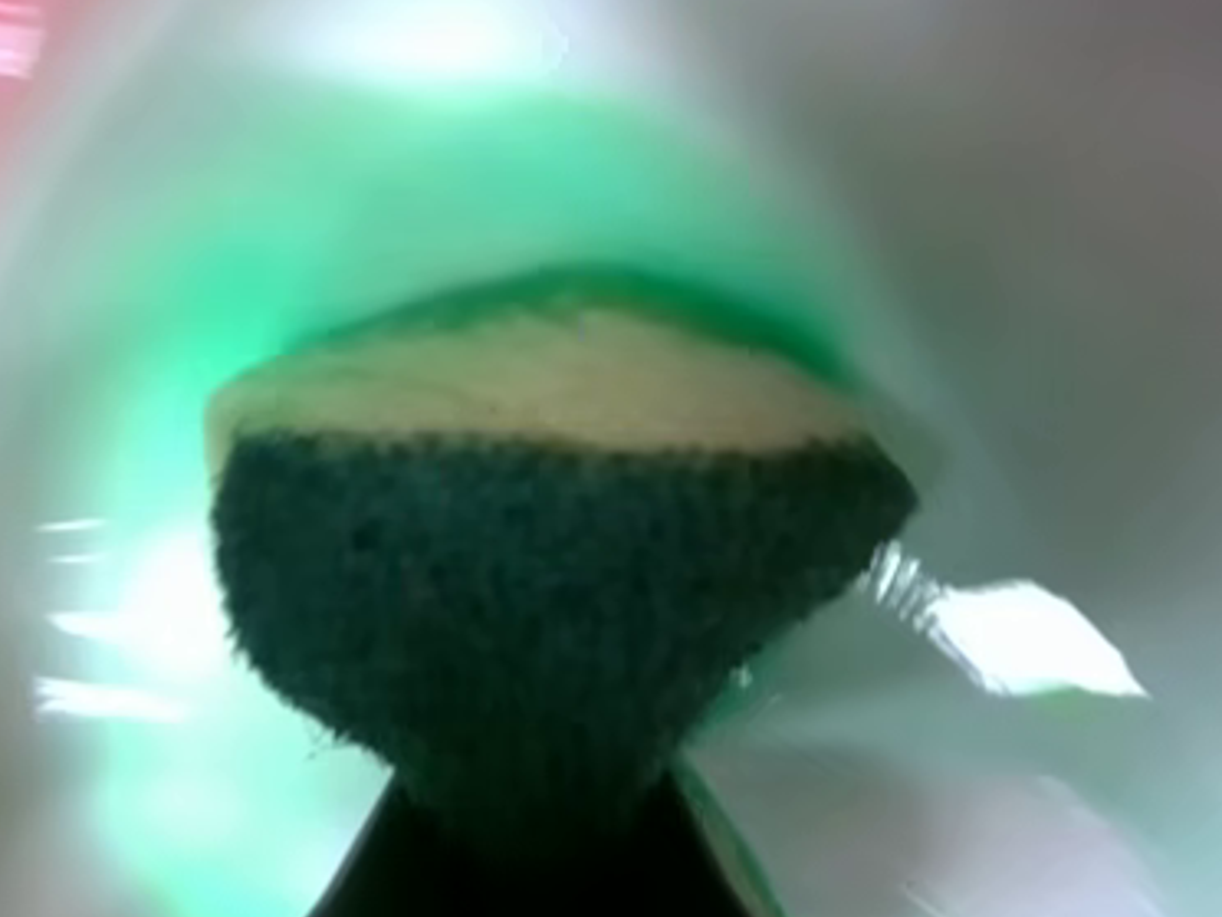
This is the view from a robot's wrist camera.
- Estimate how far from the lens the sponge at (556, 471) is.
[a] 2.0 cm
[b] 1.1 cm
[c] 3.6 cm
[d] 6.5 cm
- d
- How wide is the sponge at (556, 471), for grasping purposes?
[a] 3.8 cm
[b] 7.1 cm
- a
